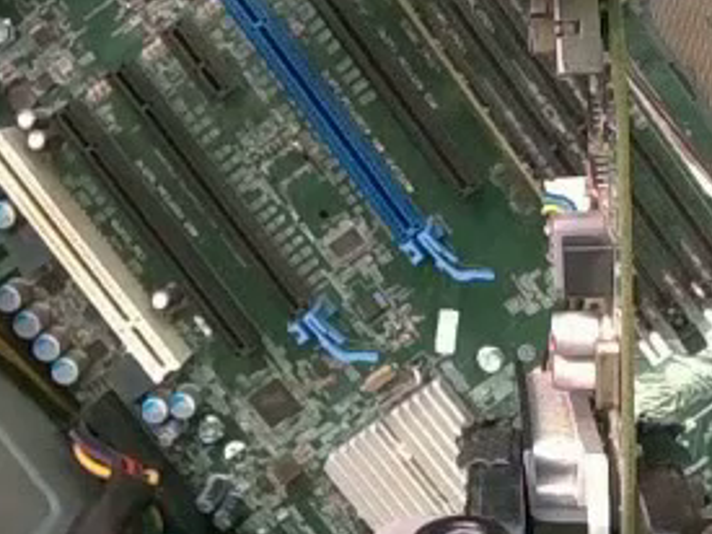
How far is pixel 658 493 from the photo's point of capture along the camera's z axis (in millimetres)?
129

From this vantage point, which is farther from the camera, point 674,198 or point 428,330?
point 428,330

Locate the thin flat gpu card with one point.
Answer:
[589,403]

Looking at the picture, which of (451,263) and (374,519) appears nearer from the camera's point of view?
(451,263)

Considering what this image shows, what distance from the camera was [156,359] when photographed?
31.2cm

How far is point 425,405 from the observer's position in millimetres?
313

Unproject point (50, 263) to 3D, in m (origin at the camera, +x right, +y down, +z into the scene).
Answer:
(-0.090, -0.002, 0.323)

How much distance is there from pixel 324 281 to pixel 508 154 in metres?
0.067

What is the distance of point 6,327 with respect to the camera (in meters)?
0.323

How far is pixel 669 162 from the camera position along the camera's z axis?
0.968 feet

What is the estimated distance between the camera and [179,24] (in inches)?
11.65

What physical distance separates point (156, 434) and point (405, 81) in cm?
13.0

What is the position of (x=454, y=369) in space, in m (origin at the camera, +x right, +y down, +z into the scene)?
(0.031, 0.031, 0.316)

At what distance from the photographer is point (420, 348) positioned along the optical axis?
12.43 inches

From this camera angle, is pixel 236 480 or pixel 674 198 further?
pixel 236 480

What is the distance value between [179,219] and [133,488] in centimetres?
8.1

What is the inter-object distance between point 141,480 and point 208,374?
2.00 inches

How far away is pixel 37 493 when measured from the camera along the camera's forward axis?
30.4 centimetres
